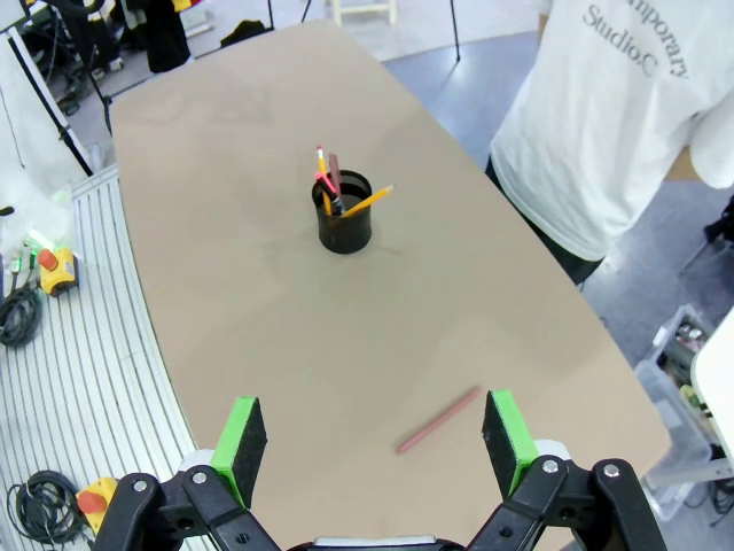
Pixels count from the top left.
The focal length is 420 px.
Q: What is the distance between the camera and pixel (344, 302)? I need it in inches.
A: roughly 23.4 inches
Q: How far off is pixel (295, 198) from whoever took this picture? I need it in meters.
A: roughly 0.674 meters
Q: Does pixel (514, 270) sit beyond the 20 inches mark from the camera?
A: yes
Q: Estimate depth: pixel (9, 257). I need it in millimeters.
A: roughly 703 millimeters
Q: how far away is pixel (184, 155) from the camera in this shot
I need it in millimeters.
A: roughly 722 millimeters
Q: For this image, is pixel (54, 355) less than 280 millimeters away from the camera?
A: no
